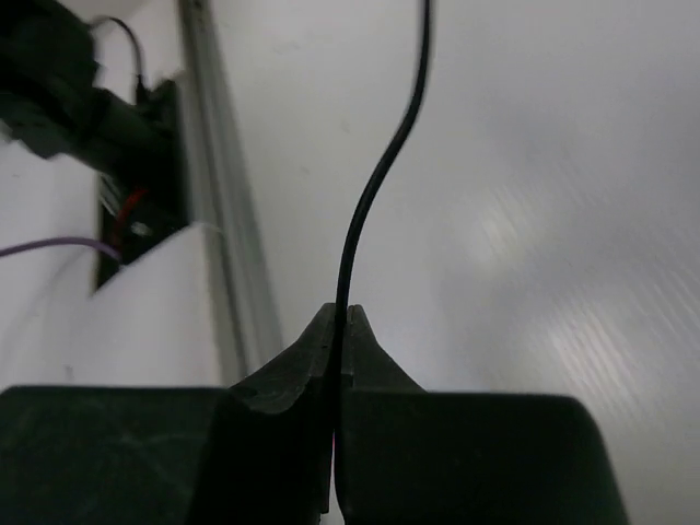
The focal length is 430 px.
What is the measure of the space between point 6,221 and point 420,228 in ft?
1.679

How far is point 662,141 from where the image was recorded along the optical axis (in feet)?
0.632

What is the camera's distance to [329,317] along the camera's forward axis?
12.8cm

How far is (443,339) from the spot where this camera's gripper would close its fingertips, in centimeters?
7.5

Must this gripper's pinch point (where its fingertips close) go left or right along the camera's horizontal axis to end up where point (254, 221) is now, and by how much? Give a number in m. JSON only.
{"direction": "left", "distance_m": 0.068}

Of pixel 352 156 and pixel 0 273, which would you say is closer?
pixel 352 156

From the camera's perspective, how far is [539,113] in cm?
22.8

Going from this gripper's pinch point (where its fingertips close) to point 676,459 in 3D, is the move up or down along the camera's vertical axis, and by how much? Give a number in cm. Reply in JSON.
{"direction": "down", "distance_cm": 5.2}

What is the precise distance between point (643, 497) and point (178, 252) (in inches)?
11.78

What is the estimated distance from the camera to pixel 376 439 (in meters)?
0.031

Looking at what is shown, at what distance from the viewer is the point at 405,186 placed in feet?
0.822

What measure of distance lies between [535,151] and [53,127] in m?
0.312

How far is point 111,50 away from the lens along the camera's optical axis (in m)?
0.531

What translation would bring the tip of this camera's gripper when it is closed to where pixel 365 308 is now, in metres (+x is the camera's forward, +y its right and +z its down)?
(0.082, 0.009, 0.008)

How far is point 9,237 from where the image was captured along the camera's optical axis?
47.2 centimetres

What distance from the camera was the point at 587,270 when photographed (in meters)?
0.187

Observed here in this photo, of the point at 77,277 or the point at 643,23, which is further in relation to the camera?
the point at 77,277

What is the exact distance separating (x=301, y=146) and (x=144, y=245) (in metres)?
0.150

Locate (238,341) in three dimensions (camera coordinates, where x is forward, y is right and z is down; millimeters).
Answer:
(263, -74, 51)

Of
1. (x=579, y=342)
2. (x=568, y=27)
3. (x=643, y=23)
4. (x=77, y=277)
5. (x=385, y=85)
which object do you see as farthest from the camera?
(x=77, y=277)

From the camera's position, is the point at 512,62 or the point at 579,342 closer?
the point at 579,342

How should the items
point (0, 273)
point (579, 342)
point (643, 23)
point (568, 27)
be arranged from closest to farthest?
point (579, 342) → point (643, 23) → point (568, 27) → point (0, 273)

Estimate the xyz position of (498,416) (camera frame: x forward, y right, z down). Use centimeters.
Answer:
(3.2, 1.0, 1.2)

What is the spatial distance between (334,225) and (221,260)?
0.091 meters

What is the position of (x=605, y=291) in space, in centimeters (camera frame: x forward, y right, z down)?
(18.0, 10.4, 1.4)

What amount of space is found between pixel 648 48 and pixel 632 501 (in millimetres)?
207

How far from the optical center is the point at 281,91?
34.3 centimetres
